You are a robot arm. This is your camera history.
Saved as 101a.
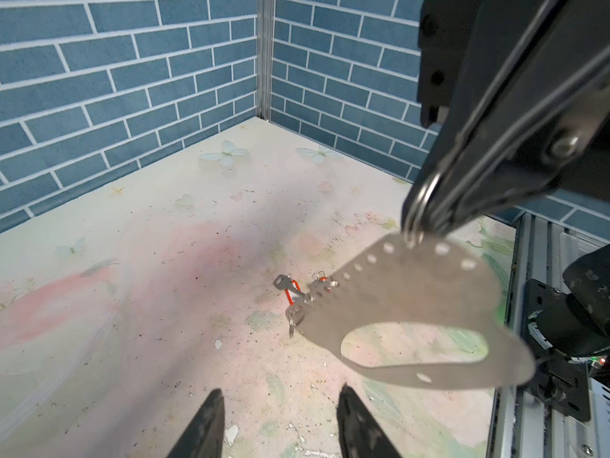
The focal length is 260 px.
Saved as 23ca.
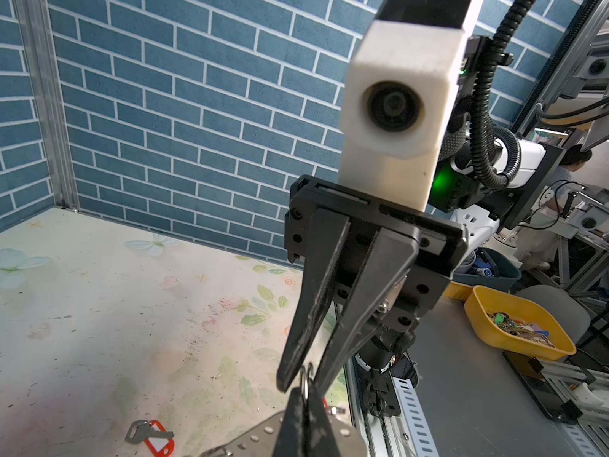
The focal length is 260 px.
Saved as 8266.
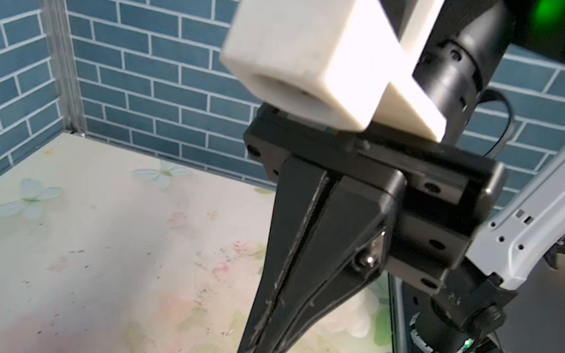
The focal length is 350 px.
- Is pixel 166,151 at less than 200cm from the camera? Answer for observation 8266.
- yes
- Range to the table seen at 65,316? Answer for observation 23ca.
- 40.1cm
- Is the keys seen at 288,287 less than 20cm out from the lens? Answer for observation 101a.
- no
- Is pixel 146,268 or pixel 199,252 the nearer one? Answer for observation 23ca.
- pixel 146,268
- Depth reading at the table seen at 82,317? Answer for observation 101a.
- 30.3cm
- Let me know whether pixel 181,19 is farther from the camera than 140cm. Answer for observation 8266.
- no
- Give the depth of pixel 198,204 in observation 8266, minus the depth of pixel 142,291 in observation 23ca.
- 15.7cm
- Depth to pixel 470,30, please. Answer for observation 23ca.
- 8.4cm
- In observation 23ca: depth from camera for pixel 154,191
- 67.9cm
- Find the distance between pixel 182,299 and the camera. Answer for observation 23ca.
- 49.7cm
